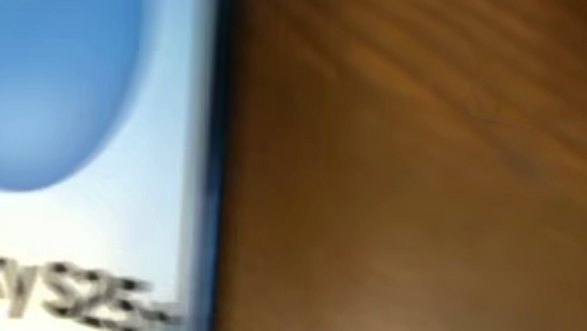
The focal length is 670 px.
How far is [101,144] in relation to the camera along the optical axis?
0.306 ft

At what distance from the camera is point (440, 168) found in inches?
12.88

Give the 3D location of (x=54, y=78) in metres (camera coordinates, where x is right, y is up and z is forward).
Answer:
(-0.036, 0.013, 0.096)

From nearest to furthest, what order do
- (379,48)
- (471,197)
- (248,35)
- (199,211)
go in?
(199,211)
(471,197)
(379,48)
(248,35)

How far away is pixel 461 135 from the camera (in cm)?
32.7

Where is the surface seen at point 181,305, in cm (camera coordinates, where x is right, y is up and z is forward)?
(-1.6, -1.9, 8.9)

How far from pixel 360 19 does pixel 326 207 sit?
0.098 meters

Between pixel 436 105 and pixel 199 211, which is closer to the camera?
pixel 199 211

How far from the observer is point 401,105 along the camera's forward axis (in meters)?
0.339

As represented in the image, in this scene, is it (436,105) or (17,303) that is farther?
(436,105)

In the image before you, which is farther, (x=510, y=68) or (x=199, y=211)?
(x=510, y=68)

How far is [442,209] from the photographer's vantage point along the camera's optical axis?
1.062 feet

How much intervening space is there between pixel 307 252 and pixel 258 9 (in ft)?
0.454

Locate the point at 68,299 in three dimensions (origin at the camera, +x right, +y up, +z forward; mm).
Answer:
(-34, -20, 96)

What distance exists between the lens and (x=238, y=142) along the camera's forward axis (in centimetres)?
37.0

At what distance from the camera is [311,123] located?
0.356 metres

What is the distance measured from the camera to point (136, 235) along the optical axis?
0.091 metres

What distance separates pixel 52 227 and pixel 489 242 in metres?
0.251

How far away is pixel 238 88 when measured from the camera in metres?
0.376

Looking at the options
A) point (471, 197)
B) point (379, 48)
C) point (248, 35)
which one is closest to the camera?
point (471, 197)

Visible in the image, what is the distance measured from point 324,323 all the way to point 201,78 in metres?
0.266

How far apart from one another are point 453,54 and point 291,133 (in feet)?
0.288
